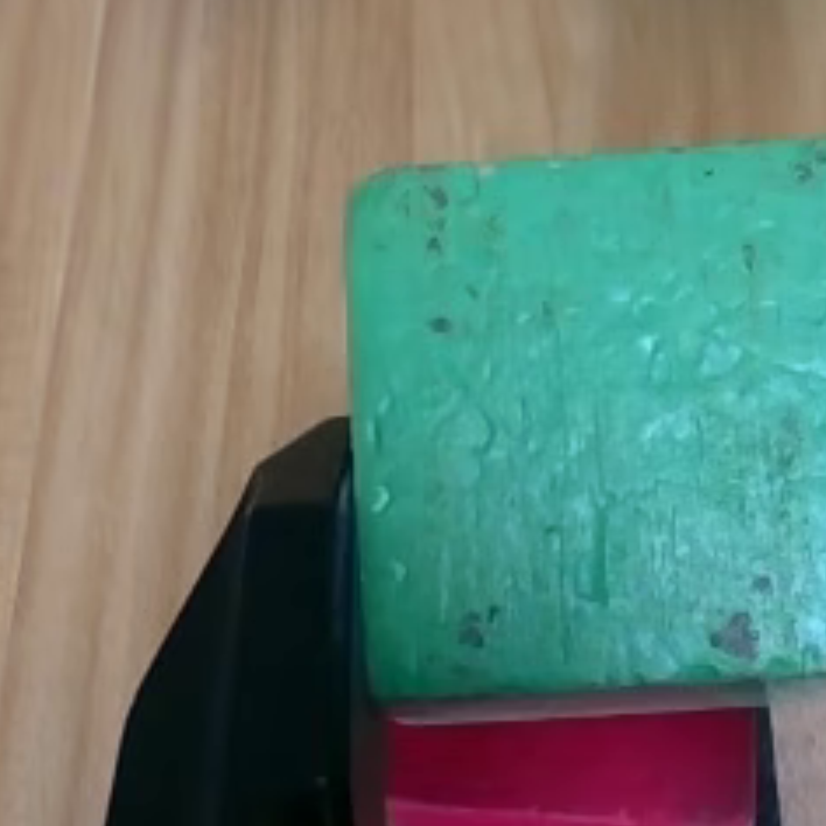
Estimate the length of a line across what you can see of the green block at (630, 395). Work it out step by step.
Real size ~ 4.0 cm
Opposite edges: (613, 154), (652, 698)
Size in pixels = sqrt((652 - 613)**2 + (698 - 154)**2) = 545 px
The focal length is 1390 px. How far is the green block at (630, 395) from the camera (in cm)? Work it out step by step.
Distance from the camera = focal length * real size / size in pixels = 1390 * 4.0 / 545 = 10.2 cm
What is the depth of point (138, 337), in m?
0.22
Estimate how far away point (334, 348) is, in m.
0.21
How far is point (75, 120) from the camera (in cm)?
24.3
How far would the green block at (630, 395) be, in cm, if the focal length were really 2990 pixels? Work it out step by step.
Distance from the camera = focal length * real size / size in pixels = 2990 * 4.0 / 545 = 21.9 cm
